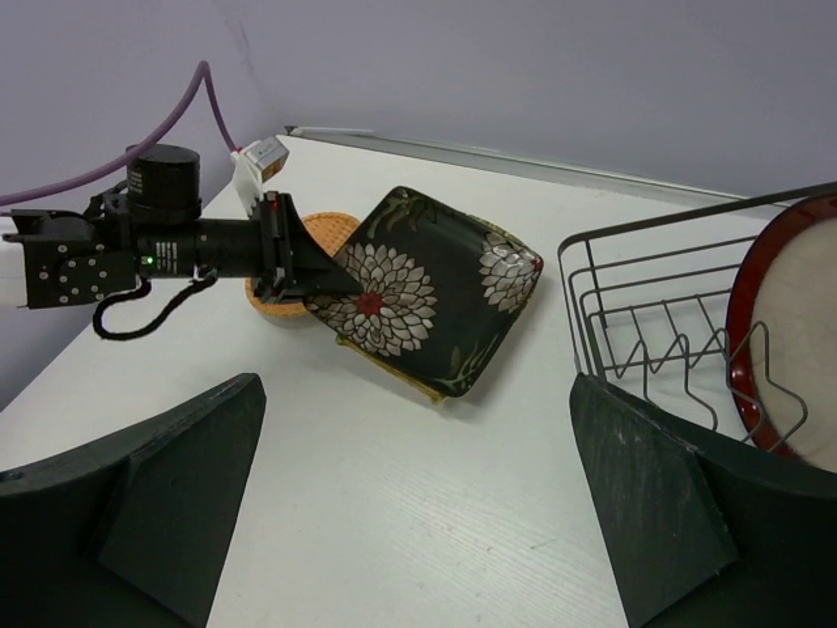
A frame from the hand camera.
Which way the yellow square plate at column 395, row 365 moves to reach the red-rimmed cream plate at column 791, row 352, left or right in the image: right.
the location of the black floral square plate at column 419, row 288 relative to the red-rimmed cream plate at column 791, row 352, in camera left/right, up/down, forward/back: 10.5 inches left, 2.1 inches up and 6.8 inches forward
Increasing the gripper's distance from the dish rack at column 642, row 327 requires a lateral move to the left.
